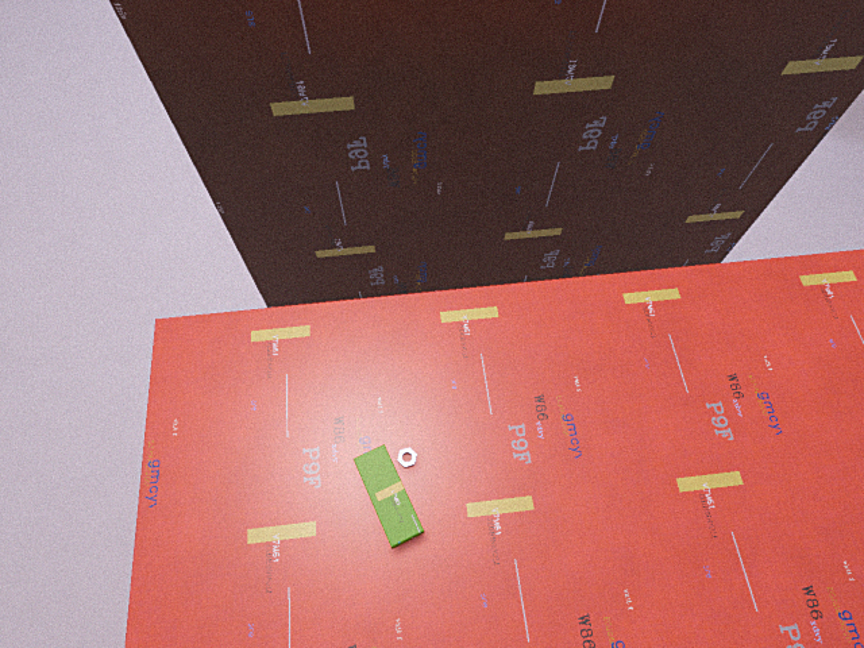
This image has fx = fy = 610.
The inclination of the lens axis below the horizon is 64 deg.
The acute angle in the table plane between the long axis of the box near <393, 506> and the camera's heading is 27 deg.
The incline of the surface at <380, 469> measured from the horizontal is 0 deg.
